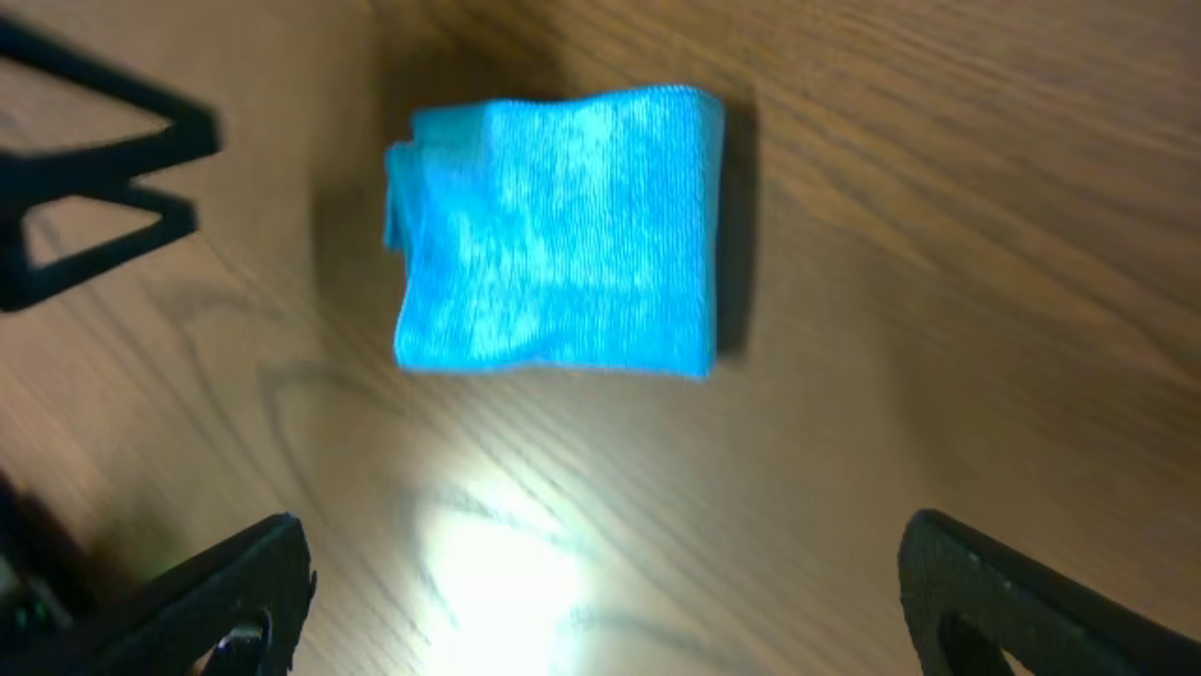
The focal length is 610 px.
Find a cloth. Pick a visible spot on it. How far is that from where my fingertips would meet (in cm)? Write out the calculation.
Where the fingertips would meet: at (593, 559), depth ≈ 9.5 cm
Cloth: at (552, 196), depth ≈ 25.8 cm
Forward = object depth - fingertip depth = 25.8 - 9.5 = 16.3 cm
Right of the fingertips ≈ -1.8 cm
Down from the fingertips ≈ -9.4 cm
Straight-line distance = sqrt(forward^2 + right^2 + down^2) = sqrt(16.3^2 + (-1.8)^2 + (-9.4)^2) = 18.9 cm
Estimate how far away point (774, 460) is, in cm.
25.6
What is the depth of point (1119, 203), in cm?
23.0
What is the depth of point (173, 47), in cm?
41.4
